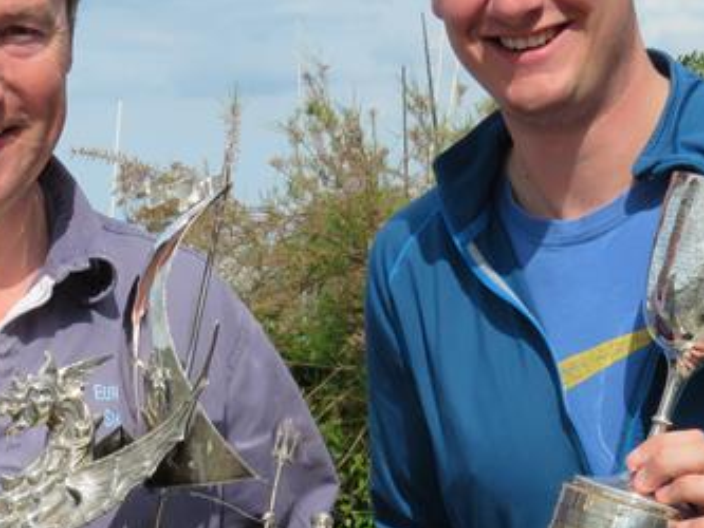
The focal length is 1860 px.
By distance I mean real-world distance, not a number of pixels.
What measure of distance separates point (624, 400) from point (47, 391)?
2.86ft

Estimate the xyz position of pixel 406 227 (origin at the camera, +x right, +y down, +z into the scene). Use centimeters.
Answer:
(9, -6, 322)

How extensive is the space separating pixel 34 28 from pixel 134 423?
61 centimetres

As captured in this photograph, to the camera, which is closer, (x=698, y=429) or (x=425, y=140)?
(x=698, y=429)

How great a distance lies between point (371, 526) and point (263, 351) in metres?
3.43

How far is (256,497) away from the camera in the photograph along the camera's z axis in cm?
299

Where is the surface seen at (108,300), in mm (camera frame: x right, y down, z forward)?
(-387, 59, 2953)

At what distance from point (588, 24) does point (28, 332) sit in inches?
38.3

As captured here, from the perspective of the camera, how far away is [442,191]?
123 inches

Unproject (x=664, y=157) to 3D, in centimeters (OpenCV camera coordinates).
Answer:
(48, -16, 286)

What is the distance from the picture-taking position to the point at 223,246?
6917 mm

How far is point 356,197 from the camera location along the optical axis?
6737 millimetres

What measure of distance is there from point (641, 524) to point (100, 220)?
40.7 inches

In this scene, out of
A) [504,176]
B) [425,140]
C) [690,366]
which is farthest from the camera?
[425,140]

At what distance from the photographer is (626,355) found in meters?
2.86

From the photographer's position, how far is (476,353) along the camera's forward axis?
295 centimetres

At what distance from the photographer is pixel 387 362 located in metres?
3.20

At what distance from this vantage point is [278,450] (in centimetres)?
290

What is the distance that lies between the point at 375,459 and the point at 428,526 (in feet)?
0.52

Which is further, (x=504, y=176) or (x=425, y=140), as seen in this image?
(x=425, y=140)

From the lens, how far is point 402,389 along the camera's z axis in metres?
3.19

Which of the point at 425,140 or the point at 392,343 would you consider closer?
the point at 392,343

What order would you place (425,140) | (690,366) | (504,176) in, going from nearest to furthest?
1. (690,366)
2. (504,176)
3. (425,140)
